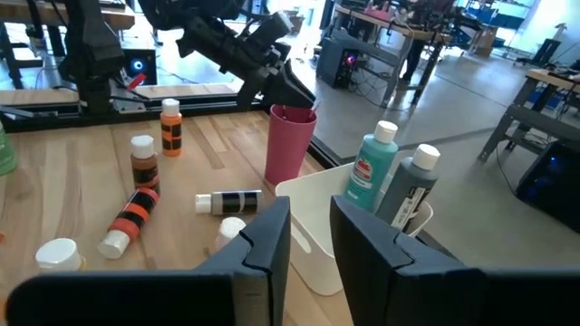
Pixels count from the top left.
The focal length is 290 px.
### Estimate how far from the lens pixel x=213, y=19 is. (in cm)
40.6 centimeters.

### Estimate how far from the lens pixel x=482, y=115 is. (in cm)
364.8 centimeters.

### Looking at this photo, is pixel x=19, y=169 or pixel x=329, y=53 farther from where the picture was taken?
Pixel x=329, y=53.

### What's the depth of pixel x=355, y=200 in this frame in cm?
45.1 centimeters.

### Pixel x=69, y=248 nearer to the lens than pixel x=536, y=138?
Yes.

